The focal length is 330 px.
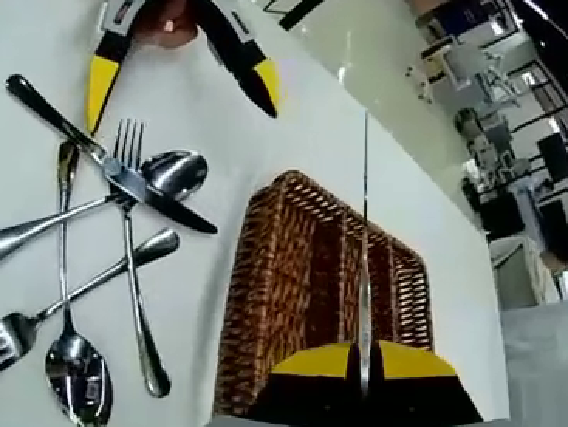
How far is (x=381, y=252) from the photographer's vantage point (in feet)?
1.218

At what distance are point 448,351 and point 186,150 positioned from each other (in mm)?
459

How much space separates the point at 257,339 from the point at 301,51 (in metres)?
0.447

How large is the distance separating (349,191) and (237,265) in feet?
0.709

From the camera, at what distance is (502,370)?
1.818ft

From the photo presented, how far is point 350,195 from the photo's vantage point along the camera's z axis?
1.410 ft

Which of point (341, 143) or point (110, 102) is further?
point (341, 143)

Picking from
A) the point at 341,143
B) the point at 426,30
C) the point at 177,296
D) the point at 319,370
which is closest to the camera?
the point at 319,370

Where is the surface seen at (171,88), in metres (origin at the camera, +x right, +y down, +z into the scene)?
(-0.118, -0.119, 0.296)

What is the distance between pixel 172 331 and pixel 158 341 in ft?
0.046

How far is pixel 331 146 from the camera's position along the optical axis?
0.439 m

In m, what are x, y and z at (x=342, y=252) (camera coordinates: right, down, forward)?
(0.060, 0.041, 0.329)

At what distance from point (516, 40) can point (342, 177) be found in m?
5.569

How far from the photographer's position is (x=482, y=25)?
4.006 m

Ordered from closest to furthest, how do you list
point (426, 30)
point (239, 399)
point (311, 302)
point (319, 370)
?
point (319, 370) → point (239, 399) → point (311, 302) → point (426, 30)

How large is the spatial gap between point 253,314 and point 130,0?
0.787ft

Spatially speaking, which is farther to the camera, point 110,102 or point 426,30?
point 426,30

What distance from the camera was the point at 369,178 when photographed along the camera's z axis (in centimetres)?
47.2

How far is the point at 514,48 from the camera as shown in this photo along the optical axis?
12.453 ft

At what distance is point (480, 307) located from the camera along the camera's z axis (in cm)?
58.3

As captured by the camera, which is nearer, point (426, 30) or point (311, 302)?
point (311, 302)

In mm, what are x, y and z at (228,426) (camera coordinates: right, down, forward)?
(-16, 48, 63)

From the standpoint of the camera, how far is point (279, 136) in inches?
14.79
